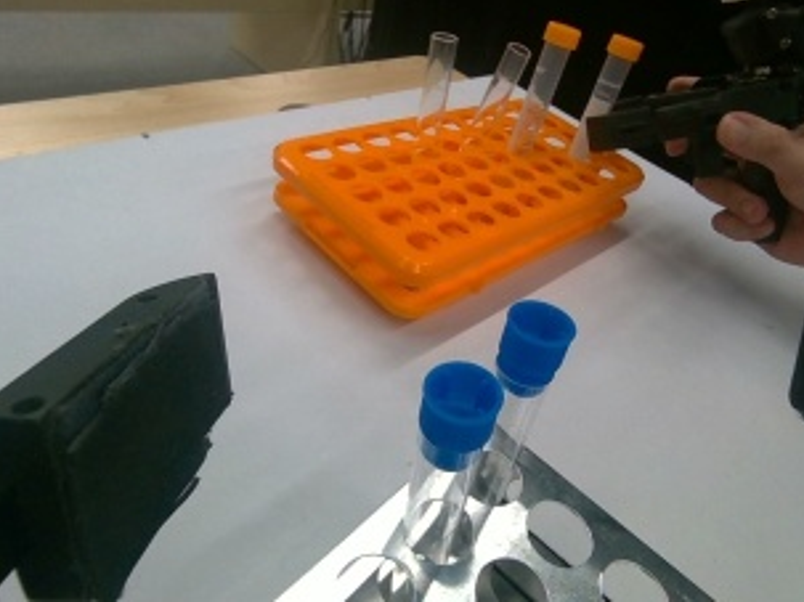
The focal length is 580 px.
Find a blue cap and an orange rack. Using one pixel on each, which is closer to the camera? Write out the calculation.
Blue cap: at (539, 330), depth ≈ 13.5 cm
Orange rack: at (431, 210), depth ≈ 31.6 cm
Depths: 13.5 < 31.6
Answer: blue cap
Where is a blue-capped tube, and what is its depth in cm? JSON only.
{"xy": [463, 393], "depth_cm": 11.8}
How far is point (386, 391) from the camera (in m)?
0.27
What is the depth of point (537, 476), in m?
0.17
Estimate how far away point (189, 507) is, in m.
0.21
